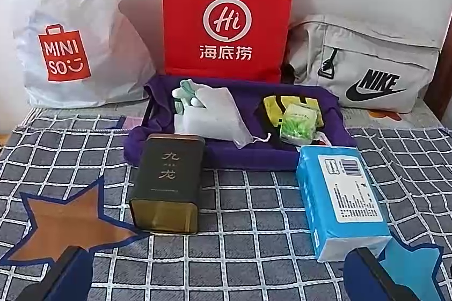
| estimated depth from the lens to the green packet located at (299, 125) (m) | 0.52 |
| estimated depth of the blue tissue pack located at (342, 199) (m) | 0.38 |
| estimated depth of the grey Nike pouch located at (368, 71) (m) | 0.60 |
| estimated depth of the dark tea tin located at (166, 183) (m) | 0.38 |
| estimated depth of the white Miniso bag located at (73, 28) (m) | 0.45 |
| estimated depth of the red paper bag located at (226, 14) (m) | 0.54 |
